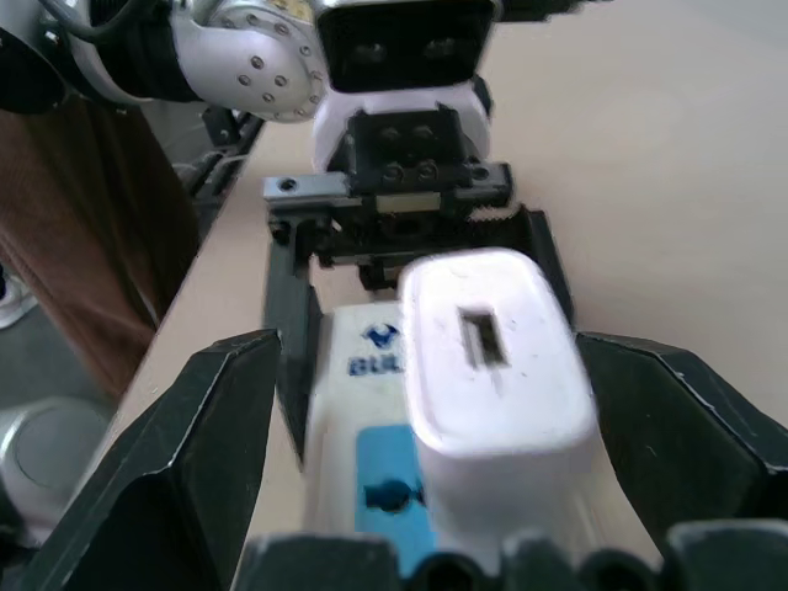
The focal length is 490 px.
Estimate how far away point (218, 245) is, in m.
0.261
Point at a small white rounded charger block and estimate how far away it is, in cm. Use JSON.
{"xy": [501, 409], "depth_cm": 7.0}
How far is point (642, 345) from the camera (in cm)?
8.4
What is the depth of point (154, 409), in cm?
6.7
